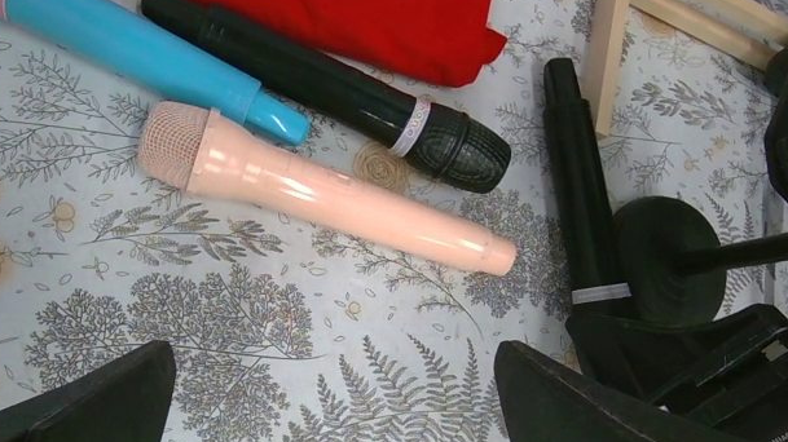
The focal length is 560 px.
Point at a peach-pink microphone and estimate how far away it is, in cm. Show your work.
Position in the image: (318, 194)
Opposite edges: (144, 127), (477, 272)
Span in the image = √((477 - 144)² + (272 - 127)²) = 363 px
Actual span ≈ 21.2 cm
Distance = focal length × actual span / span in the image = 560 × 21.2 / 363 = 32.7 cm
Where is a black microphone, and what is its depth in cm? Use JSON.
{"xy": [338, 91], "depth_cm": 32.8}
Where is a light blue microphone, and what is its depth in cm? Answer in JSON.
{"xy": [98, 32], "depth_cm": 29.1}
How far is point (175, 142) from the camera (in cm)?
28.1
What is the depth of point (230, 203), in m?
0.331
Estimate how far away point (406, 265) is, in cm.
36.0
